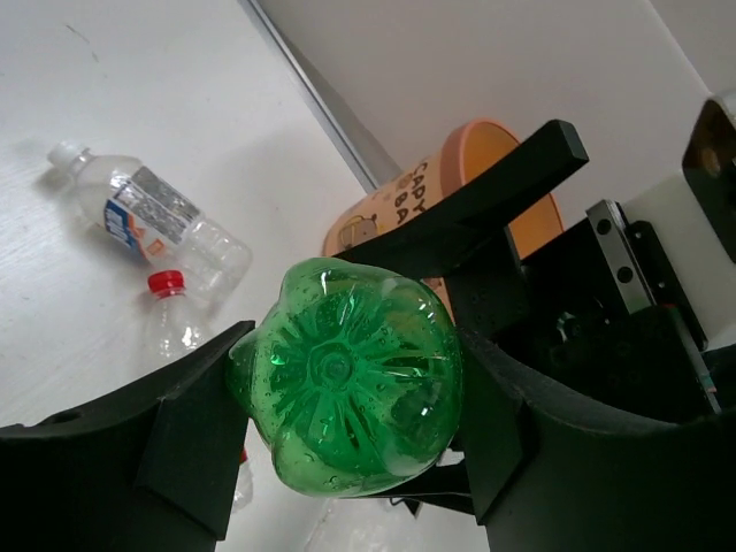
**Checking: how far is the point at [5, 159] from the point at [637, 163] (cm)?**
roughly 75.2 centimetres

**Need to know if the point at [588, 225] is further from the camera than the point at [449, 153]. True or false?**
False

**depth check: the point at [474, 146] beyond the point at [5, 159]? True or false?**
True

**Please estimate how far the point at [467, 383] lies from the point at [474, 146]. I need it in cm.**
Roughly 49.6 centimetres in a straight line.

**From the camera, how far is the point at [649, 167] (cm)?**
Looks like 64.2 centimetres.

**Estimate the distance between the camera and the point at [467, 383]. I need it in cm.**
12.1 centimetres or so.

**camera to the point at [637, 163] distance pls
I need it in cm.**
The depth is 64.4 centimetres.

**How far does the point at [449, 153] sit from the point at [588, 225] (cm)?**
Close to 30.5 centimetres.

